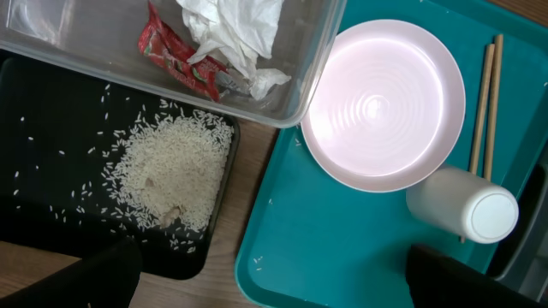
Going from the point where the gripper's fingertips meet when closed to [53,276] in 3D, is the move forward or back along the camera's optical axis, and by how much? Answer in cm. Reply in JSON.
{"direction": "back", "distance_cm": 3.1}

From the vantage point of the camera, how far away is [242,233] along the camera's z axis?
33.1cm

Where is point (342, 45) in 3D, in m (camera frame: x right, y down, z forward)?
(0.073, -0.119, 0.301)

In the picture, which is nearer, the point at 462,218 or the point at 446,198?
the point at 462,218

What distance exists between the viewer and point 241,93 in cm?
27.1

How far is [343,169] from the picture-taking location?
0.322 meters

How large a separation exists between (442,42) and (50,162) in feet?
1.510

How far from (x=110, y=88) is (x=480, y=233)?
0.399m

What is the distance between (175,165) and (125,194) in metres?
0.066

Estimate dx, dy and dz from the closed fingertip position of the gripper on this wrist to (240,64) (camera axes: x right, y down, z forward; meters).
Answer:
(-0.031, -0.116, 0.159)

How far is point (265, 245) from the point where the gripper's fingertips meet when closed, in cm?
24.9

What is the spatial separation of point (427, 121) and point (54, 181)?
43.0 centimetres

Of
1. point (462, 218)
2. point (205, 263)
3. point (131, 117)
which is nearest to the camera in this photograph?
point (462, 218)

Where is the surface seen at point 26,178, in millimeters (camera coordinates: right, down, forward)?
(-274, 26, 302)

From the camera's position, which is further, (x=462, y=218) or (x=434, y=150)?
(x=434, y=150)

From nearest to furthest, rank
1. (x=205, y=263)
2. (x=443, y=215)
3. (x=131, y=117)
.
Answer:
(x=443, y=215) → (x=131, y=117) → (x=205, y=263)

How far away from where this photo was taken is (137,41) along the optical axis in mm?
292

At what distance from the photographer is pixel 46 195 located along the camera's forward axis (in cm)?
30.6

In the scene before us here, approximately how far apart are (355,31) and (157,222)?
0.305 meters

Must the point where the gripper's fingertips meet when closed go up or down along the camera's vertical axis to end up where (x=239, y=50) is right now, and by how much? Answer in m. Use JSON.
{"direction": "up", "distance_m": 0.130}

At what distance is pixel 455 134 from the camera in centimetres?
31.4

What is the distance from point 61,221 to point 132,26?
23.0cm

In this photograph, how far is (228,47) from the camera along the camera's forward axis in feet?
0.814

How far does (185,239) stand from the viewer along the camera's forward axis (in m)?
0.324

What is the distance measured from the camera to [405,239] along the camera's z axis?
0.346 metres

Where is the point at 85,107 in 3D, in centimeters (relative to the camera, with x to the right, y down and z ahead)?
(-20.5, -5.1, 29.6)
